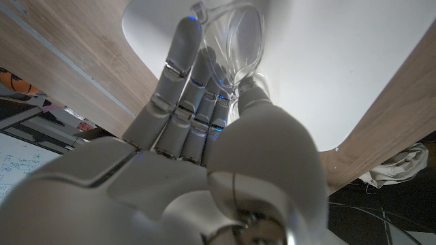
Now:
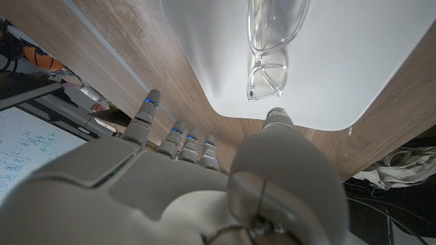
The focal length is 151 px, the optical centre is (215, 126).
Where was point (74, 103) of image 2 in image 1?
[61, 122]
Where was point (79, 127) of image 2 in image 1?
[66, 146]
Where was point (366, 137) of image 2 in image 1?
[353, 153]
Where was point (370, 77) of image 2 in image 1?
[349, 104]
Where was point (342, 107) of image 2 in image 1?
[325, 130]
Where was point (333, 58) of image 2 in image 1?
[310, 86]
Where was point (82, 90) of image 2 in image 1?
[66, 110]
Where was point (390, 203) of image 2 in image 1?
[384, 200]
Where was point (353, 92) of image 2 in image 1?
[334, 117]
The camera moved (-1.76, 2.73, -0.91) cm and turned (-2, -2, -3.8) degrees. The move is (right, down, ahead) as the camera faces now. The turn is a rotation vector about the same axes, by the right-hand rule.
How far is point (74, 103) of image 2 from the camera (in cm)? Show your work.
Same point in image 1: (61, 122)
Lens distortion: small
Corrected for the turn = (61, 122) rotated by (2, 2, 3.8) degrees = (72, 107)
Parallax in y = 107 - 103 = 4 px, too small to triangulate
Depth ≈ 141.0 cm
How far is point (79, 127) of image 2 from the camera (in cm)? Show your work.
Same point in image 1: (66, 146)
Lens distortion: small
Corrected for the turn = (66, 146) rotated by (2, 2, 3.8) degrees = (76, 131)
Parallax in y = 131 - 127 = 4 px, too small to triangulate
Depth ≈ 167.7 cm
